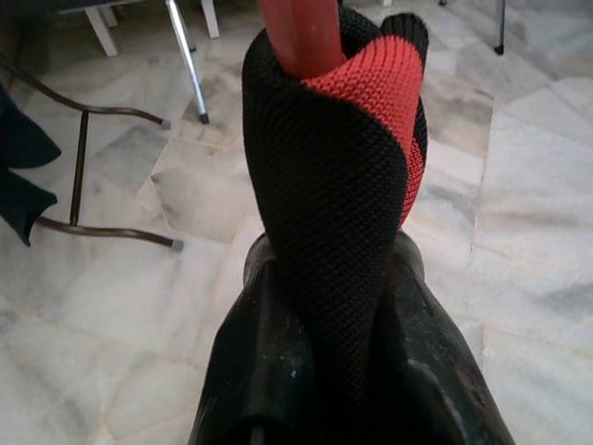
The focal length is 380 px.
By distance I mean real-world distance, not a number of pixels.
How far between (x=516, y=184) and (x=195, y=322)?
870 millimetres

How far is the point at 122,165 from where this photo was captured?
106.0cm

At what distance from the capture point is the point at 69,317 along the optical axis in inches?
32.21

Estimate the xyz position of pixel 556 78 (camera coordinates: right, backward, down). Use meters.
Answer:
(0.849, -1.241, -0.473)

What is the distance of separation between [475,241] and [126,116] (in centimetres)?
109.6

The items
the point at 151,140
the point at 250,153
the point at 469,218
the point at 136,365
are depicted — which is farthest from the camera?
the point at 151,140

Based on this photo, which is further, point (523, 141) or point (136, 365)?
point (523, 141)

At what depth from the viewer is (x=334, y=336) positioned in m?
0.057

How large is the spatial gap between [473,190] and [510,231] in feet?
0.453

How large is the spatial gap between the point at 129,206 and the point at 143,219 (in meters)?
0.064

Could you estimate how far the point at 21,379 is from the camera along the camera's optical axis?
758 mm

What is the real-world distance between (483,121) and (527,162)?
186 mm

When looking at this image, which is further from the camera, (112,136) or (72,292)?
(112,136)

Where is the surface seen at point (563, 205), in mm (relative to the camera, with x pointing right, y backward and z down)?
(661, -938, -38)

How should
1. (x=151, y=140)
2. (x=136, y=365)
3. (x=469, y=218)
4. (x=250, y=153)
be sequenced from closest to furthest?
1. (x=250, y=153)
2. (x=136, y=365)
3. (x=469, y=218)
4. (x=151, y=140)

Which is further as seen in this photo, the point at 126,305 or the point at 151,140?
the point at 151,140

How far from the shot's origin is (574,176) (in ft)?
3.245

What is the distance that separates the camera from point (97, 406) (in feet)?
2.367

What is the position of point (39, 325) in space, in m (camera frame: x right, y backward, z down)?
(-0.576, -0.813, 0.232)

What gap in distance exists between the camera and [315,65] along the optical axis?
0.055m

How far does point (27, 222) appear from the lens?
458 mm

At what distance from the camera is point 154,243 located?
35.57 inches

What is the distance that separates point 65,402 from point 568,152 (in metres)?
1.366
